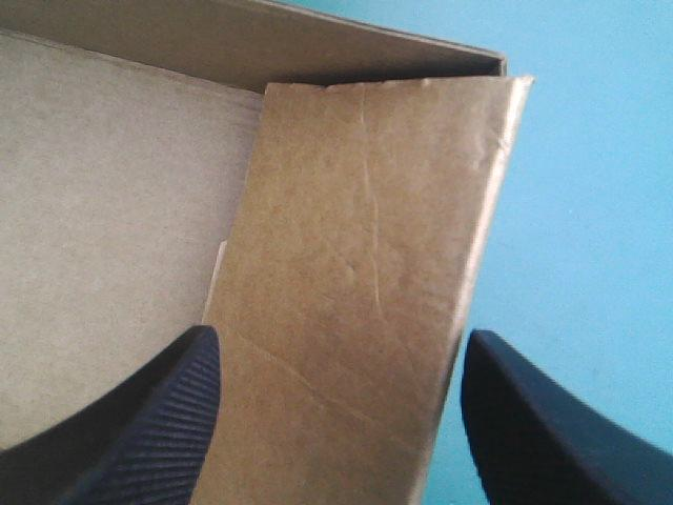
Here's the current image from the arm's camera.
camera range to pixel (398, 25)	22 cm
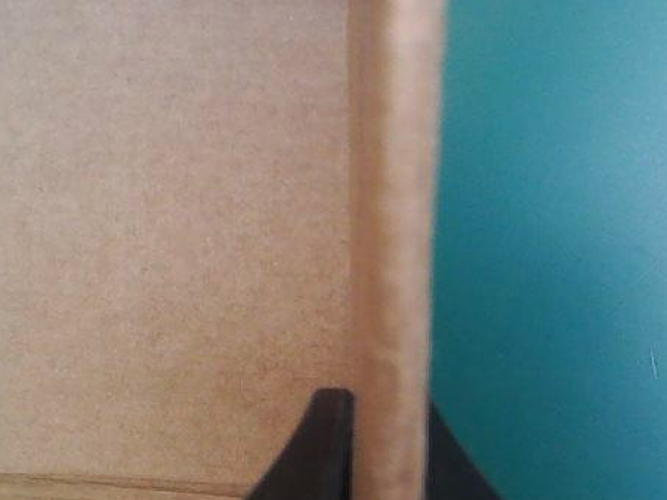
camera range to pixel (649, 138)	33 cm
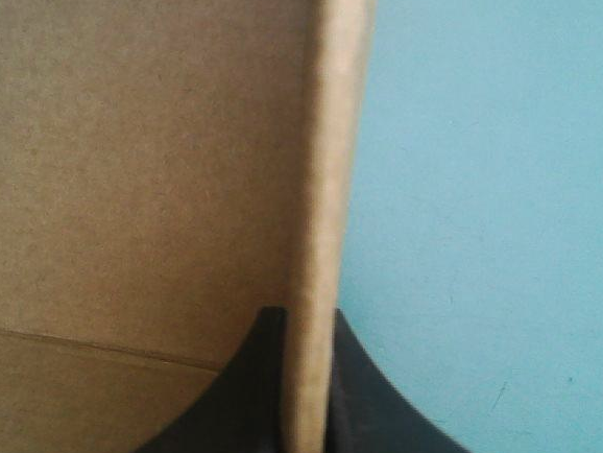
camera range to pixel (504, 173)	30 cm
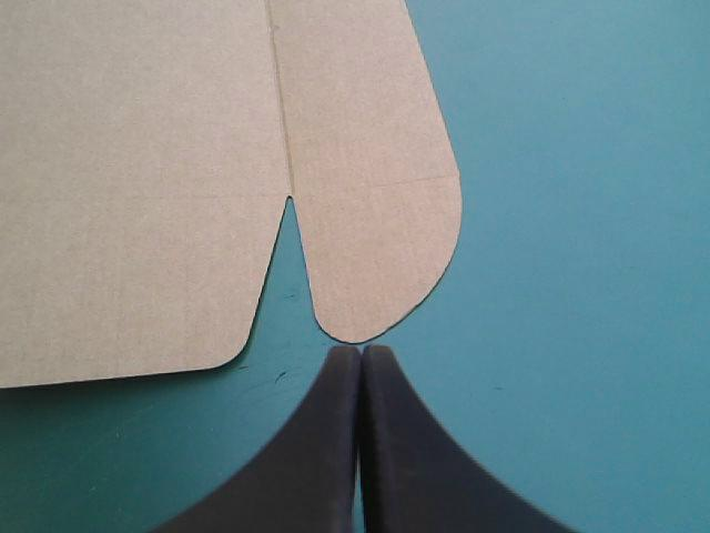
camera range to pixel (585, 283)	29 cm
